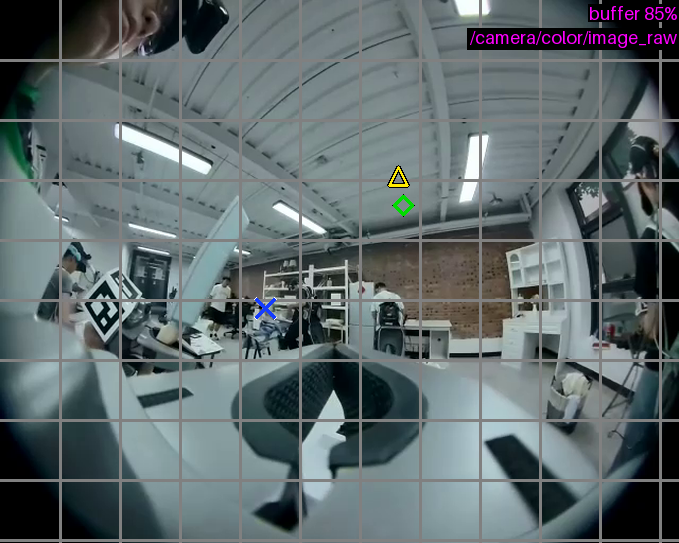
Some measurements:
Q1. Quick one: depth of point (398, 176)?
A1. It's 2.11 metres away.

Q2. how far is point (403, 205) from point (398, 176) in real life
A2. Around 0.84 metres.

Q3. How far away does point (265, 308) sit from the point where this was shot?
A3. Close to 4.61 metres.

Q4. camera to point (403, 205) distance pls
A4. 2.84 metres, roughly.

